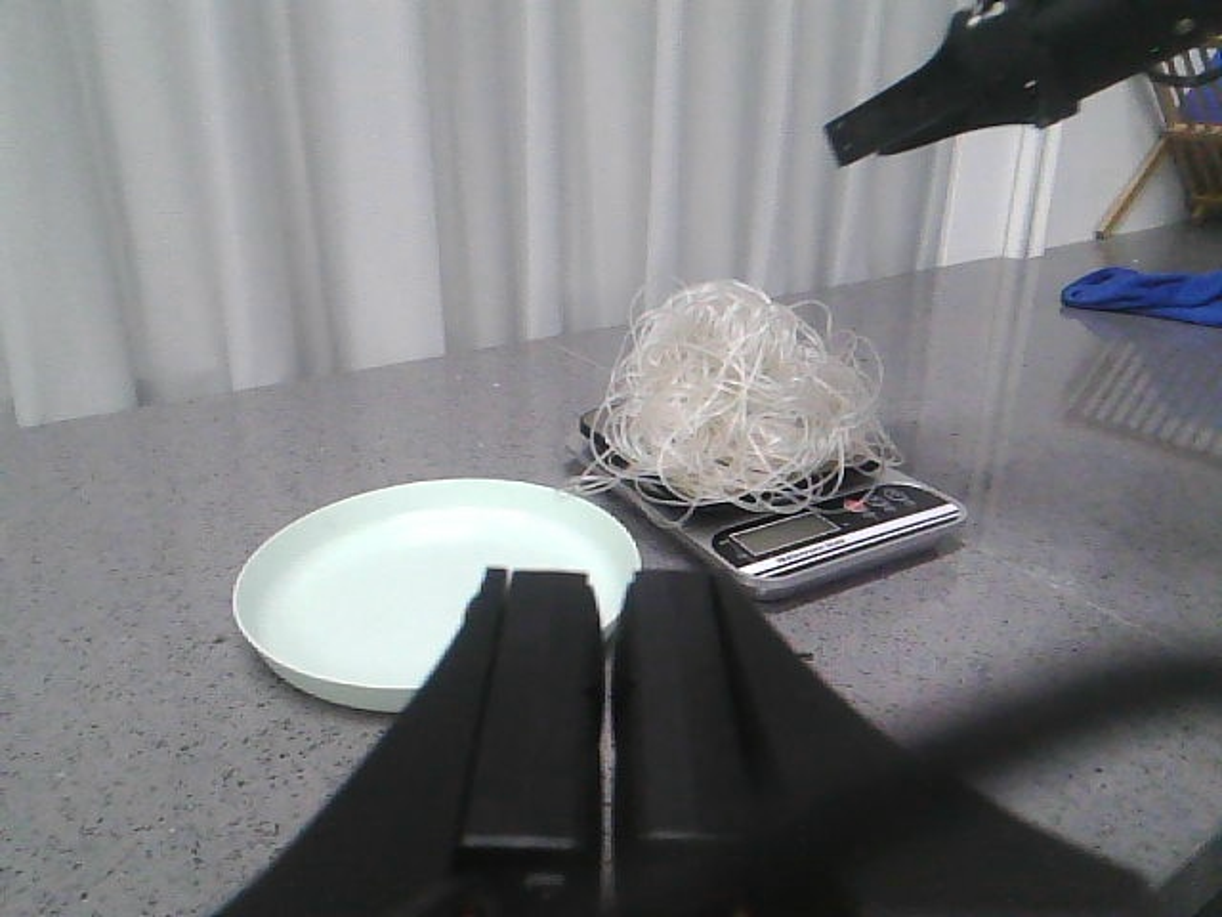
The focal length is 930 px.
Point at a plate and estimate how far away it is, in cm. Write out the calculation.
Position in the image: (430, 595)
Endpoints: (254, 647), (615, 518)
Size in the image = √((615 − 254)² + (647 − 518)²) = 383 px
True size ≈ 18.1 cm
Depth = focal length × true size ÷ size in the image = 930 × 18.1 ÷ 383 = 44.0 cm
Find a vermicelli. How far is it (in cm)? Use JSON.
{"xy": [736, 402], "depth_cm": 49.1}
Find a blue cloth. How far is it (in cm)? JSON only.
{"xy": [1146, 291], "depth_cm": 96.3}
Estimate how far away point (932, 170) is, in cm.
108.5
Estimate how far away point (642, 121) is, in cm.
88.1
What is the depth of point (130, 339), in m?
0.713
